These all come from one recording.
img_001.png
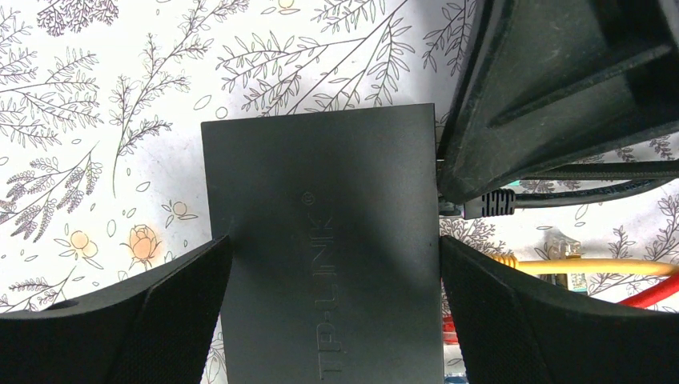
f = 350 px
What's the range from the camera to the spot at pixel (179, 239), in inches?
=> 7.2 in
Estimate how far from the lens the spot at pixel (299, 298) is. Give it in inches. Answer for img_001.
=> 5.8 in
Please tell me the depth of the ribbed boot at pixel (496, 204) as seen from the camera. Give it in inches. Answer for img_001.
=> 5.9 in
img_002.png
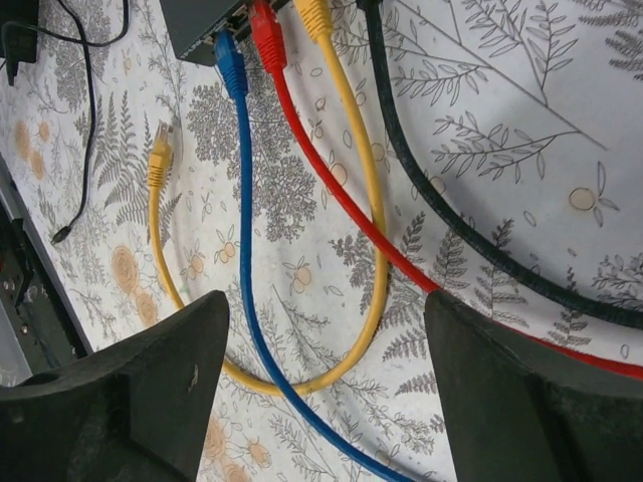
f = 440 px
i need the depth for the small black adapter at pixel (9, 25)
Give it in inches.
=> 14.8 in
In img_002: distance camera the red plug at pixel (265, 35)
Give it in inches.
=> 8.5 in
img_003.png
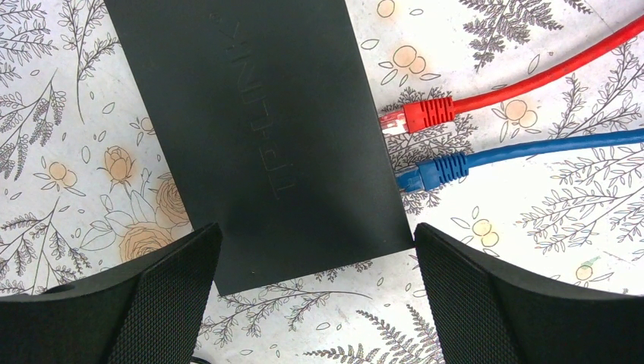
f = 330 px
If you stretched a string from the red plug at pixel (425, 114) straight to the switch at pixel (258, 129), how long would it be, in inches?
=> 3.0 in
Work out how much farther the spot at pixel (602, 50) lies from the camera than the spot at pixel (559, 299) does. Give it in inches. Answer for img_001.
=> 0.9 in
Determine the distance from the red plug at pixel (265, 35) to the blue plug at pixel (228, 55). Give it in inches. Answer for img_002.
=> 1.1 in
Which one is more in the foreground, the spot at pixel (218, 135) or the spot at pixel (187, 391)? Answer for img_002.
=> the spot at pixel (187, 391)
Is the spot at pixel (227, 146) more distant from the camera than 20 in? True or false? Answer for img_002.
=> false
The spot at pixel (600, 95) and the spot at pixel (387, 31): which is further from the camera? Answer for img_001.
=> the spot at pixel (387, 31)
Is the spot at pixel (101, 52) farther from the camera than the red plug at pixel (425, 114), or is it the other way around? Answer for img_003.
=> the spot at pixel (101, 52)
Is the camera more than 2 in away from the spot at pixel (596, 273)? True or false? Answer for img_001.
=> true
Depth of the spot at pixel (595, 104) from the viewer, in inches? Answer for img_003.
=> 6.1 in
